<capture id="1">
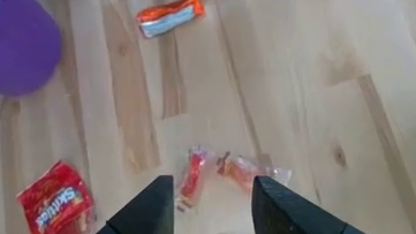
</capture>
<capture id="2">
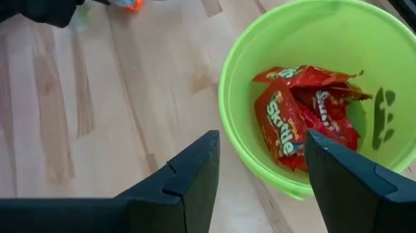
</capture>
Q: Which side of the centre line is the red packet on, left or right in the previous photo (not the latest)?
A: left
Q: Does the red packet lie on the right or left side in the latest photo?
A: right
